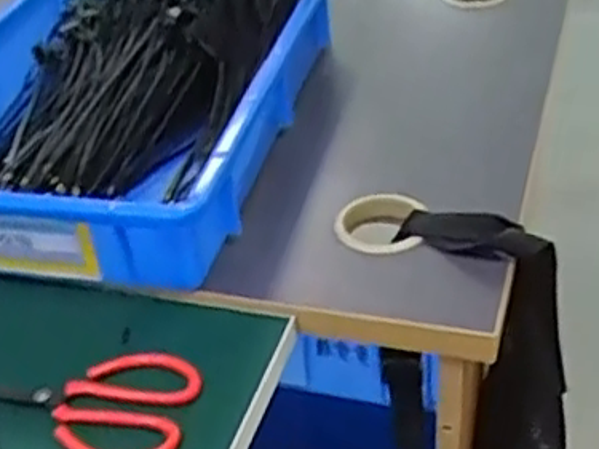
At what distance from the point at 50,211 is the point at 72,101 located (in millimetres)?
185

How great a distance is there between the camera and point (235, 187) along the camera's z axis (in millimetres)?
630

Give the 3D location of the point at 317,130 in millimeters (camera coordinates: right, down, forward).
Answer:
(19, -101, 992)

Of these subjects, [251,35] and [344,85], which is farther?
[344,85]

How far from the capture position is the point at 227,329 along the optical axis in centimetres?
59.1

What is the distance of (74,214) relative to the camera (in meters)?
0.58

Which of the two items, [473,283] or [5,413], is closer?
[5,413]

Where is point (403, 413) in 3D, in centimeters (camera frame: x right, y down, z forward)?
(7.8, 14.1, 67.4)

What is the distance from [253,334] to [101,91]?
26.3cm

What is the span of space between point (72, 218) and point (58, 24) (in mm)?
359

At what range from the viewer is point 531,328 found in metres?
0.76

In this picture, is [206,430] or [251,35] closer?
[206,430]

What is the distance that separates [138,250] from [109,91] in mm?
199

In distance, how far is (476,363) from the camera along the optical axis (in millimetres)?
572

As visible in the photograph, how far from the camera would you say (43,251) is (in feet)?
1.99

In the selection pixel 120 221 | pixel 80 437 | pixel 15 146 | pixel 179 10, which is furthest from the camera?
pixel 179 10

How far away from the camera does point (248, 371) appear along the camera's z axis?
577mm

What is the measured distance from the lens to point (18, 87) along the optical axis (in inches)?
33.20

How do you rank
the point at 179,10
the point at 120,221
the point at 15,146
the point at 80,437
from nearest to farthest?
the point at 80,437 < the point at 120,221 < the point at 15,146 < the point at 179,10

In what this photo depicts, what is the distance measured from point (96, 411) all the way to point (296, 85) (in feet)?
1.08

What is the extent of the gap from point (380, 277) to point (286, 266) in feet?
0.23

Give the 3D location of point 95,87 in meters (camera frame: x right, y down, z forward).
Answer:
(-0.167, -0.112, 0.746)

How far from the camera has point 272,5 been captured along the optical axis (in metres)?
0.77
